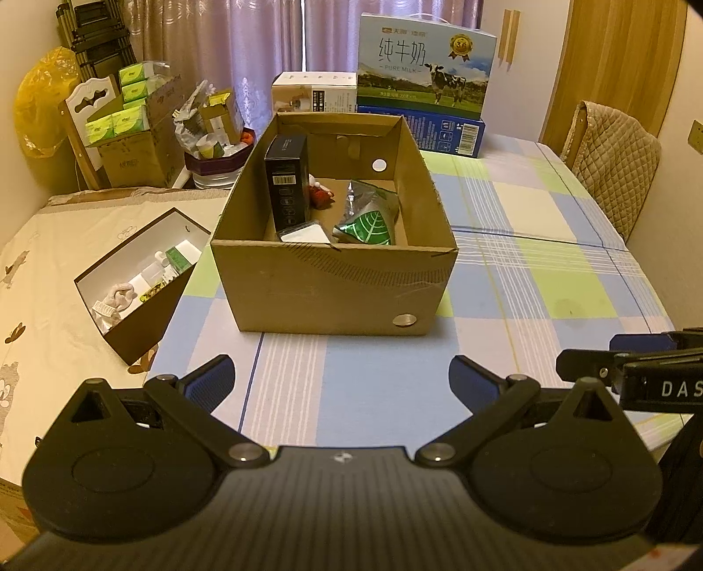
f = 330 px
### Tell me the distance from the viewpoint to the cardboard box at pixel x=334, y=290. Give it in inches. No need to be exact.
12 in or so.

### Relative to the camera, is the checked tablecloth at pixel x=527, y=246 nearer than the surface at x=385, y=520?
No

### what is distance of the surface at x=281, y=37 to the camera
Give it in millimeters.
It's 1291 mm away.

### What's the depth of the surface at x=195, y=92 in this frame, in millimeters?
The camera is 1040 mm from the surface at x=195, y=92.

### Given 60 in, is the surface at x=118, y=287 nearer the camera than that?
Yes

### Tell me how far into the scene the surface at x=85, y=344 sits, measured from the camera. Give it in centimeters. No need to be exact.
Roughly 61 cm.

